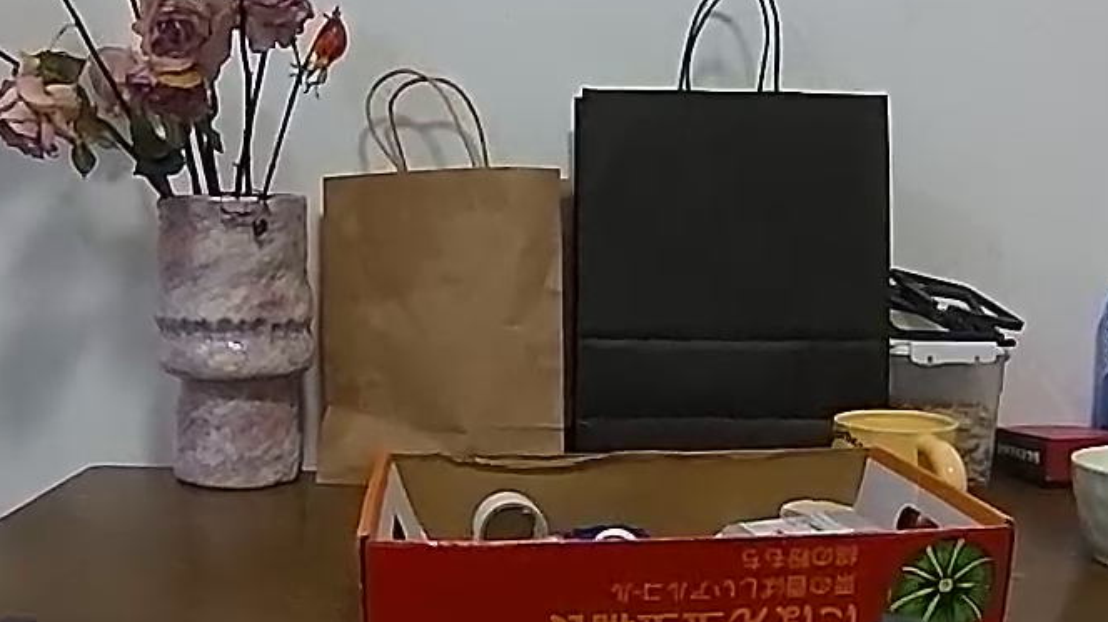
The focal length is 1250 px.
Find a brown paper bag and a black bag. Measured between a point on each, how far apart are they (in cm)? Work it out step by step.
Brown paper bag: pixel (441, 272), depth ≈ 103.7 cm
Black bag: pixel (728, 272), depth ≈ 97.1 cm
Offset across the image ≈ 22.8 cm
Depth offset = 103.7 − 97.1 = 6.6 cm
Distance = √(offset across the image² + depth offset²) = √(22.8² + 6.6²) = 23.7 cm
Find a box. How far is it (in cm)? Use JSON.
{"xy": [691, 596], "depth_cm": 57.6}
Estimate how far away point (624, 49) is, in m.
1.073
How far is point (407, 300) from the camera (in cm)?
104.3
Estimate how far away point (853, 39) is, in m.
1.059
